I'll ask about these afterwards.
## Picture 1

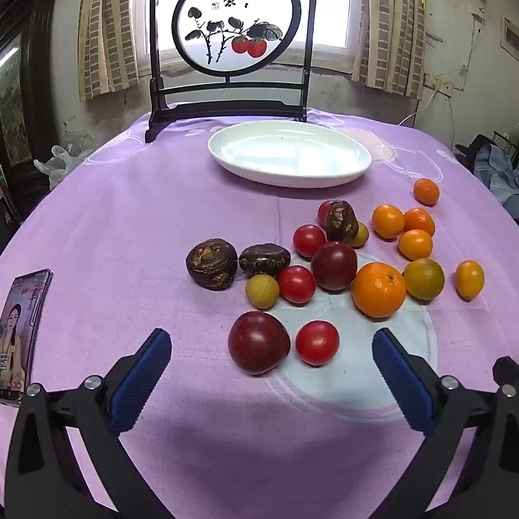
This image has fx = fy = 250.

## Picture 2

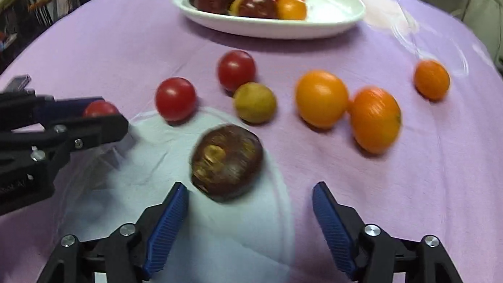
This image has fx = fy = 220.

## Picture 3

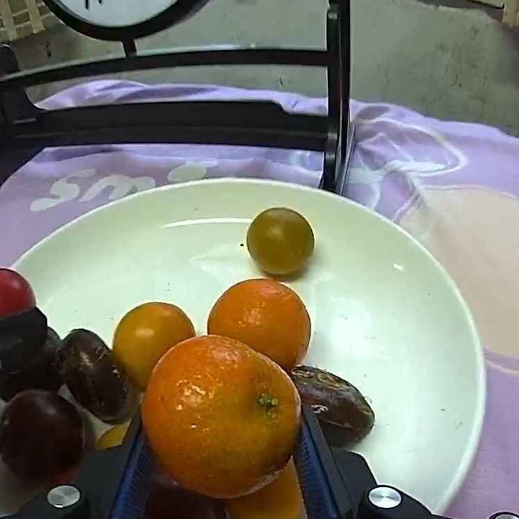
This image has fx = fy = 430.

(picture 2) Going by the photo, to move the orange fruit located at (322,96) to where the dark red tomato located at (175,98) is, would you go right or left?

left

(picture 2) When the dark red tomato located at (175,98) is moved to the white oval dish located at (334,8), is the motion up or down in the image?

up

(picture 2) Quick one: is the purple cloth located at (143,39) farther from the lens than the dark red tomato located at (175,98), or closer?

farther

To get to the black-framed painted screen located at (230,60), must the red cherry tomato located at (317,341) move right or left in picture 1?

left

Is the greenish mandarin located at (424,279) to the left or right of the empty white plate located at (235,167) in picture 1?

right

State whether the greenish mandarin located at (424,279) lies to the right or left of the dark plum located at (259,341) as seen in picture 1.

right

